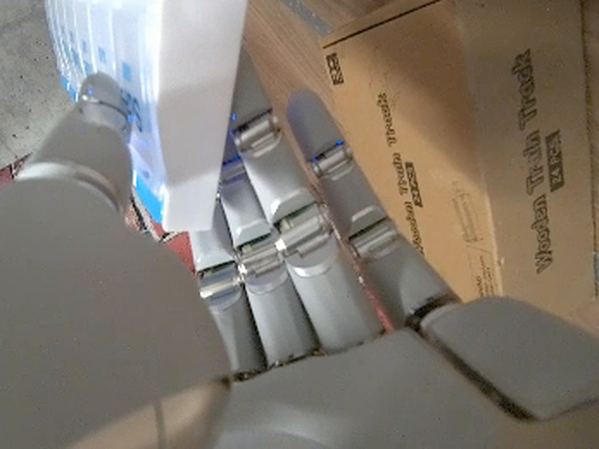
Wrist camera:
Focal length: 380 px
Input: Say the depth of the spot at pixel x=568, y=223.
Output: 257mm
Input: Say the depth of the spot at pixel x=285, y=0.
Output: 492mm
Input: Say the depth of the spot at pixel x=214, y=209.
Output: 124mm
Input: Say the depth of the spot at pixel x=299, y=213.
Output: 113mm
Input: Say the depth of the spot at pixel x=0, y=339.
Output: 40mm
